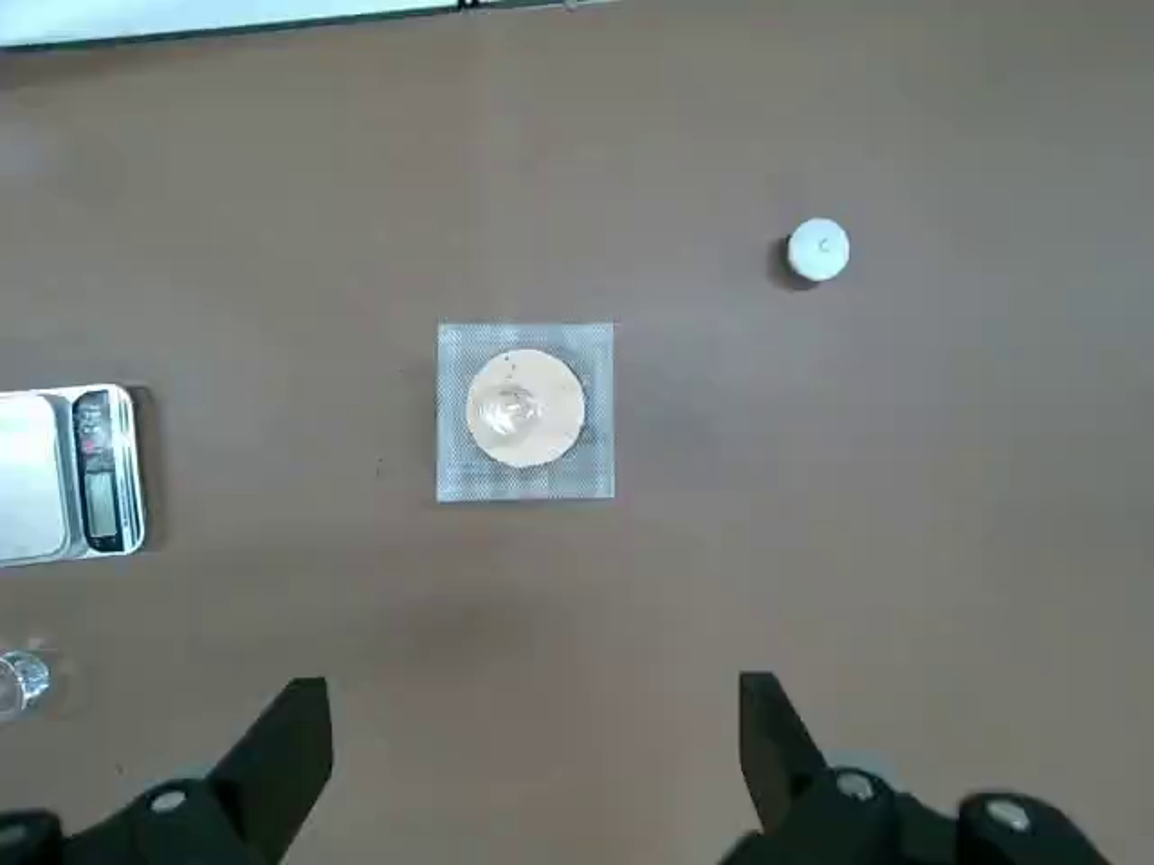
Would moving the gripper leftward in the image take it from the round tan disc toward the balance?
yes
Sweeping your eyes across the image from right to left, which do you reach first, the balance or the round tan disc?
the round tan disc
